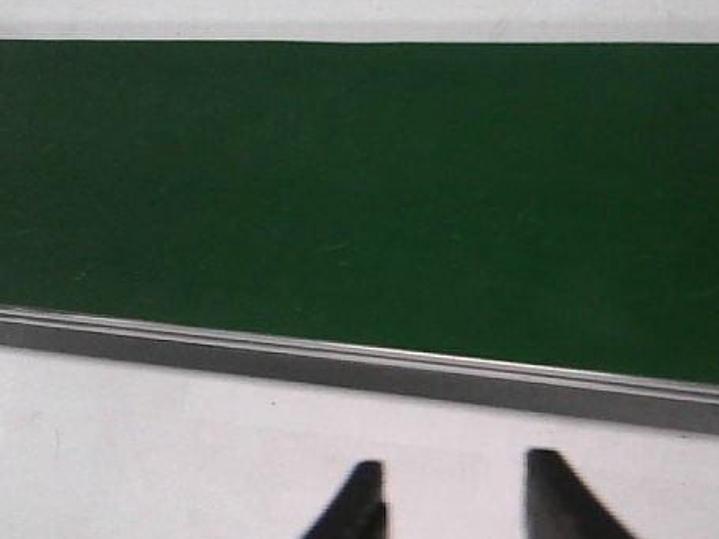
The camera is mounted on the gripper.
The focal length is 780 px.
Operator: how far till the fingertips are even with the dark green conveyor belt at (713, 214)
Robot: 19.1 centimetres
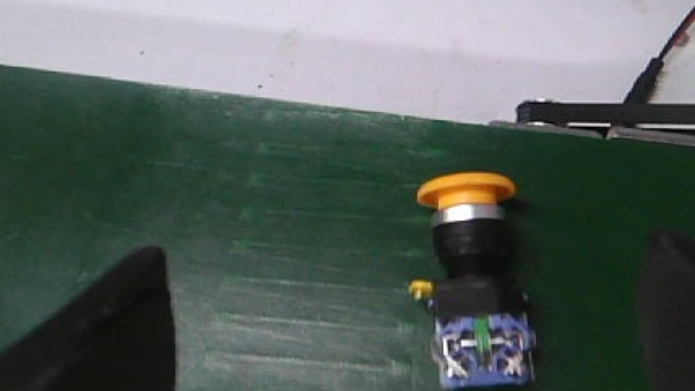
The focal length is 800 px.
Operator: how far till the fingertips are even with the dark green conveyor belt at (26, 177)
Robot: 20.3 centimetres
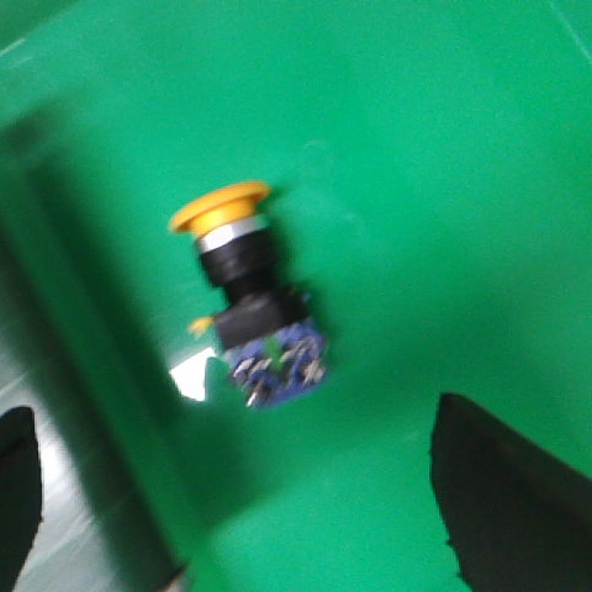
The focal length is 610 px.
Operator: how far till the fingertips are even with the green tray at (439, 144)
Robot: 14.7 centimetres
